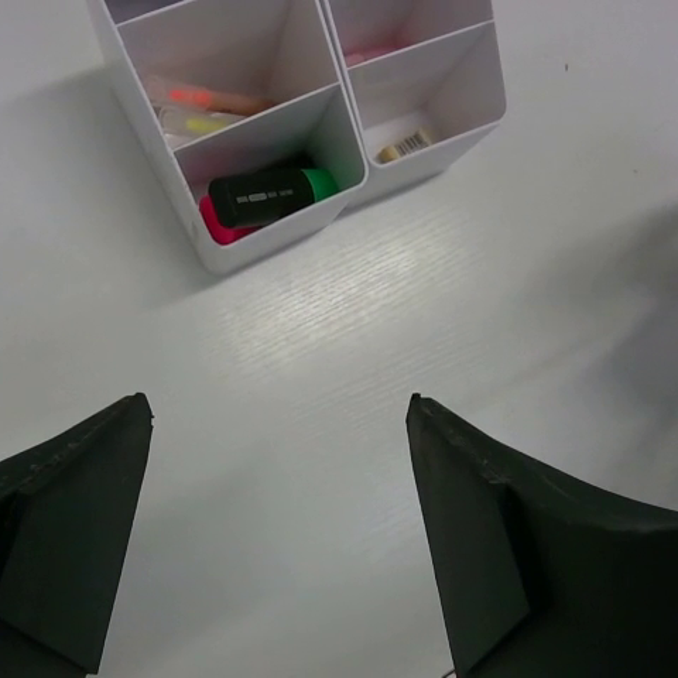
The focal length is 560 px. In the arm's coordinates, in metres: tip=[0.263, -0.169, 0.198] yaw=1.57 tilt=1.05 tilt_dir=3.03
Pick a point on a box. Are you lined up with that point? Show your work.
Box: at (276, 50)
Where the gripper would land if lowered straight down: (231, 423)
Offset right in the image ≈ 0.018 m
Offset up in the image ≈ 0.209 m
Image right, in the arm's axes = (cos(yaw), sin(yaw)) = (cos(1.57), sin(1.57)) = (0.001, 1.000)
Image up, in the arm's axes = (-sin(yaw), cos(yaw)) = (-1.000, 0.001)
Move = offset right × image right + offset up × image up = 0.018 × (0.001, 1.000) + 0.209 × (-1.000, 0.001) = (-0.209, 0.018) m
New position = tip + move = (0.263, -0.169) + (-0.209, 0.018) = (0.054, -0.151) m
Length of the move = √((-0.209)² + 0.018²) = 0.210 m
Lined up (within 0.02 m)? 0.210 ≥ 0.02, so no
